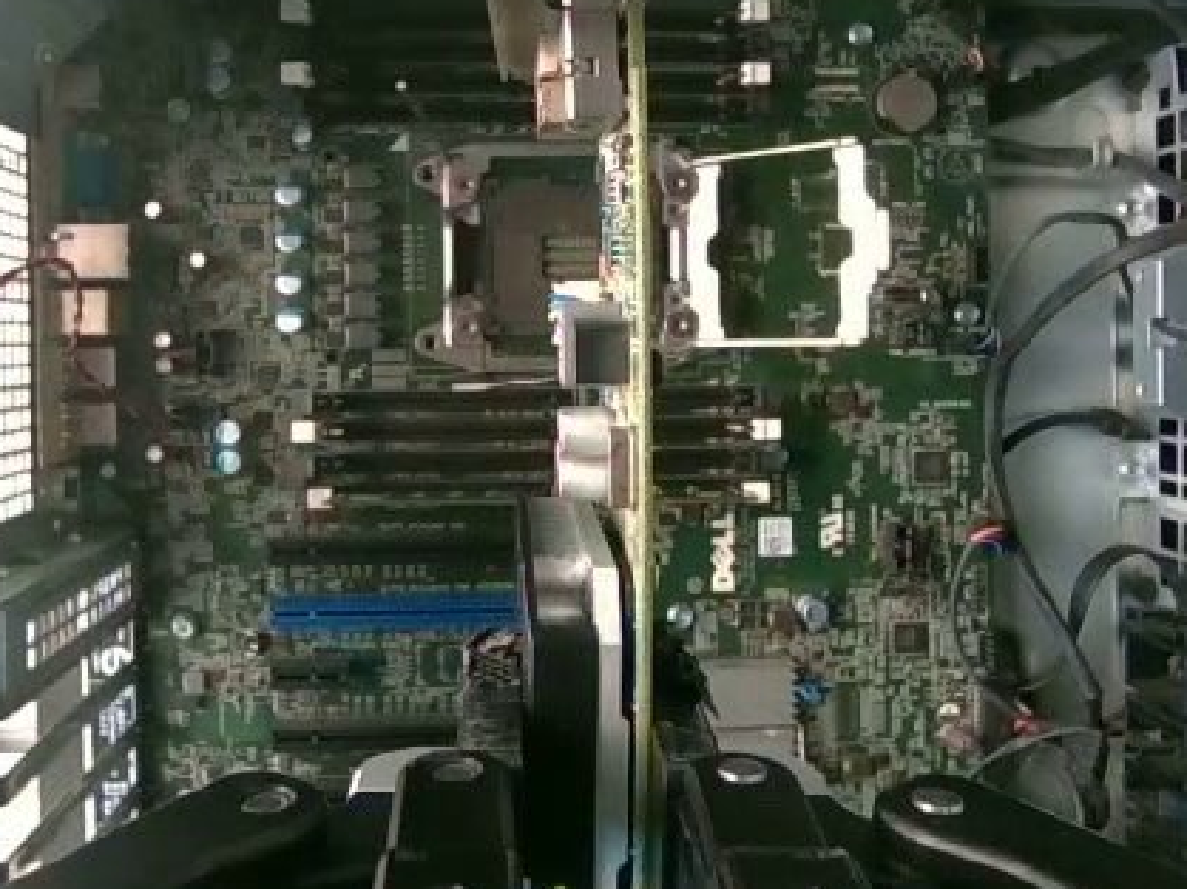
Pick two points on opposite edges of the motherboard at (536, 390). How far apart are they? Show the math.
True span ≈ 28.5 cm
Opposite edges: (124, 387), (978, 395)
Apparent span = √((978 - 124)² + (395 - 387)²) = 854 px
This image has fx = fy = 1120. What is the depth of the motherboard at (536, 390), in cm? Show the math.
Distance = focal length × true span / apparent span = 1120 × 28.5 / 854 = 37.4 cm
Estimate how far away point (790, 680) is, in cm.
37.2
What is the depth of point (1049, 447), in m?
0.39
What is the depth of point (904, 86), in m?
0.37
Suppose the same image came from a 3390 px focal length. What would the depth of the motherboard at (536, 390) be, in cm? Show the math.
Distance = focal length × true span / apparent span = 3390 × 28.5 / 854 = 113.1 cm
